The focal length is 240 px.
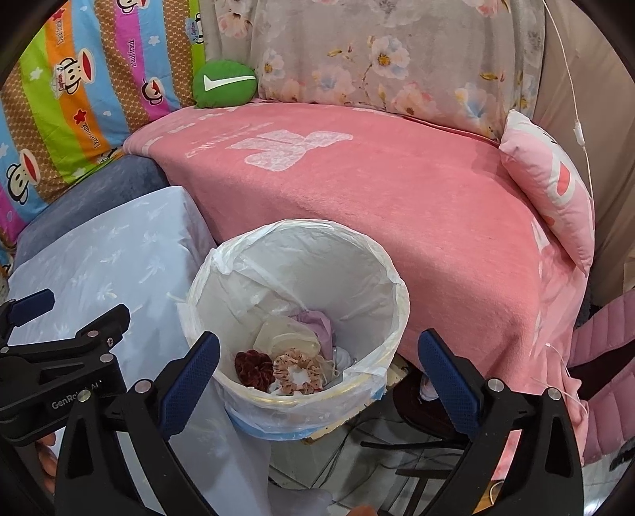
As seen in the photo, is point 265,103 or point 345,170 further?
point 265,103

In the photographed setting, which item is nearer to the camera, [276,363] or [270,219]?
[276,363]

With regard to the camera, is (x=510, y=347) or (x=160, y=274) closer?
(x=510, y=347)

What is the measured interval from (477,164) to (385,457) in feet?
3.205

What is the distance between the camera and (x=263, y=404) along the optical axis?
0.580 feet

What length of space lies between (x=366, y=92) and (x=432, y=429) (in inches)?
43.12

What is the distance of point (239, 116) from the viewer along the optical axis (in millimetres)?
761

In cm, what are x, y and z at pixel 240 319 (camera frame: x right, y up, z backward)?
(-12.1, -8.1, -36.0)

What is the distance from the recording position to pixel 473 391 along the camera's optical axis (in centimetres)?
6.2

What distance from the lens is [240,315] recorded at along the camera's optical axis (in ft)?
1.170

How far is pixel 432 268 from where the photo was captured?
0.282 metres

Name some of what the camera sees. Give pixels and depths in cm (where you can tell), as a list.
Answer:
- pink pillow (551, 187)
- dark red scrunchie (254, 367): 33.2 cm
- pink patterned scrunchie (296, 369): 34.1 cm
- green round cushion (224, 83): 91.5 cm
- pink blanket (376, 191): 36.8 cm
- floor (381, 478)

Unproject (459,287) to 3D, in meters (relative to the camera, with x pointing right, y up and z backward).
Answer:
(0.173, -0.026, -0.268)

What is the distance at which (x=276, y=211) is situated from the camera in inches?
15.73

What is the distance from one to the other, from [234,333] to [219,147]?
0.439 meters

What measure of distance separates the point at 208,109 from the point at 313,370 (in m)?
1.238

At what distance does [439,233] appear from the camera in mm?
300

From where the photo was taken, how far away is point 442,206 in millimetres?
341
